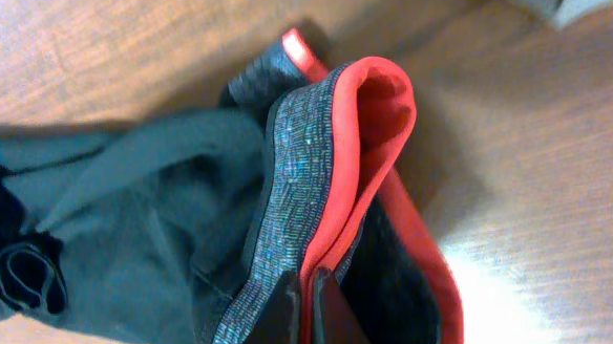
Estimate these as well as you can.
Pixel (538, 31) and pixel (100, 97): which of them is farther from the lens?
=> Pixel (100, 97).
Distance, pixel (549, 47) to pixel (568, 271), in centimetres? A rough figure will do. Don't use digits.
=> Ten centimetres.
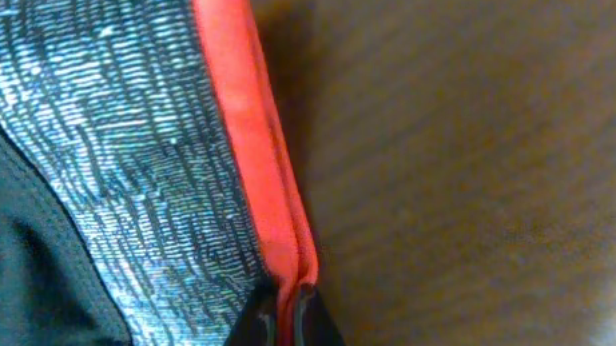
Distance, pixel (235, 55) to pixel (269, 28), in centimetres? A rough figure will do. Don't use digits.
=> Two centimetres.
